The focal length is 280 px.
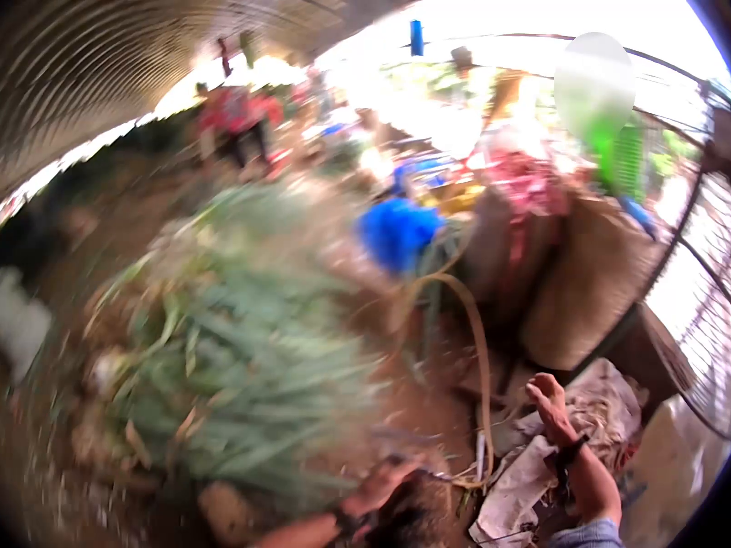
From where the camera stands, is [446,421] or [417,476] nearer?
[417,476]

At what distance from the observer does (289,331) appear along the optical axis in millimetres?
749

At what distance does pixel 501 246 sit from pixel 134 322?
1283mm

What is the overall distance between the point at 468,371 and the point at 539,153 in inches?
36.33

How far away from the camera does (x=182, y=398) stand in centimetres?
48.7

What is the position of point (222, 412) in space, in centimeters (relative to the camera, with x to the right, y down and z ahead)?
(-30.3, 30.6, 49.9)

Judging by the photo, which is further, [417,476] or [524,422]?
[524,422]

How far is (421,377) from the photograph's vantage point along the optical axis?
1.021 meters

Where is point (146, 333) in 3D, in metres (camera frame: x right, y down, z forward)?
(-0.699, 0.201, 0.688)

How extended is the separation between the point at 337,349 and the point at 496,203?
27.83 inches

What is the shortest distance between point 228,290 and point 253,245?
492 mm

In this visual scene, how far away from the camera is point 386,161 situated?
6.823ft

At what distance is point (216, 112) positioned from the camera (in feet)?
5.597

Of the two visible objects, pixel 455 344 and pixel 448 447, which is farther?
pixel 455 344

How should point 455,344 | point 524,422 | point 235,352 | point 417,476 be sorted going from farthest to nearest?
point 455,344 > point 524,422 > point 235,352 > point 417,476

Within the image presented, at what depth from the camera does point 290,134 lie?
3.687 m

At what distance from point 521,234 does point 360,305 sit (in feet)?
2.052

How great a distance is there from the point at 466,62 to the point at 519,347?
181.3cm

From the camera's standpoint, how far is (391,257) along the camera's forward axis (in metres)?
1.045

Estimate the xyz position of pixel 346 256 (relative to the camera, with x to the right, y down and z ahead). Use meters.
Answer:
(-0.079, -0.071, 1.157)

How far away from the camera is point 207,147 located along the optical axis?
212.6 cm

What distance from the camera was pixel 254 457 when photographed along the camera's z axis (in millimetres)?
467

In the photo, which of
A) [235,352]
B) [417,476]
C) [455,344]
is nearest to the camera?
[417,476]
